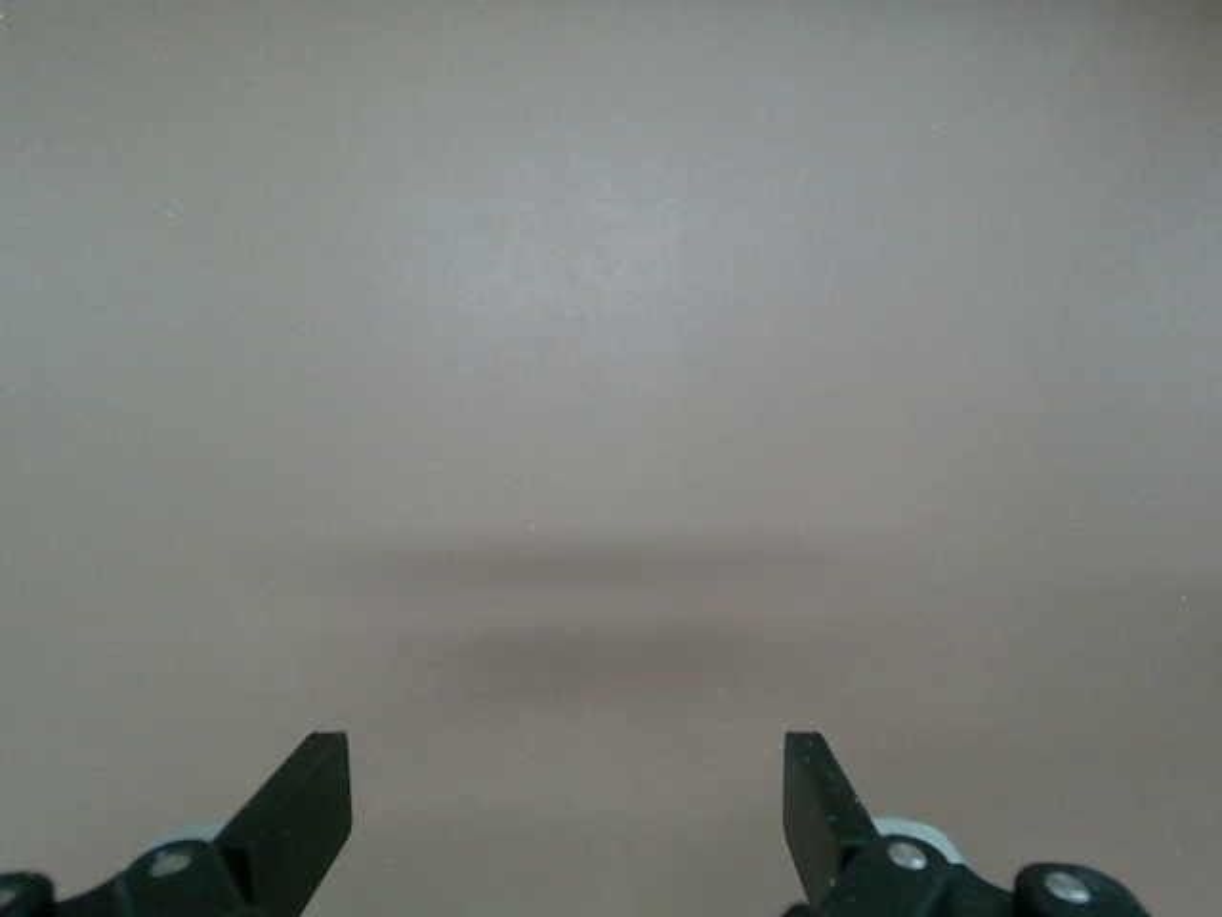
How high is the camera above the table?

Approximately 22.3 inches.

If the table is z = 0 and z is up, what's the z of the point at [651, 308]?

Approximately 0.0 inches.

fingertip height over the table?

Approximately 16.2 inches.

